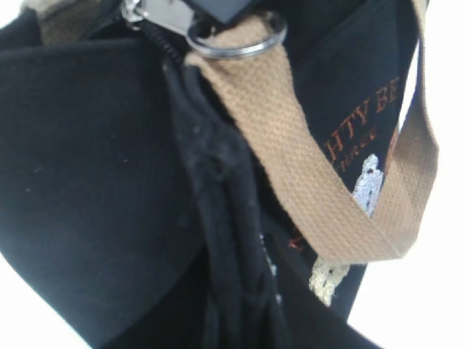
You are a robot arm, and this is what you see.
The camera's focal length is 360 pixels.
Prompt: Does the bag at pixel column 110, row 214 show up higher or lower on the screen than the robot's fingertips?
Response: higher

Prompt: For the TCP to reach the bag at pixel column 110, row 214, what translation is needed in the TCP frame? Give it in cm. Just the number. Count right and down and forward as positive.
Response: -4.3, -1.8, 0.4

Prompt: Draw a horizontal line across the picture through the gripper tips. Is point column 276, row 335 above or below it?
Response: below

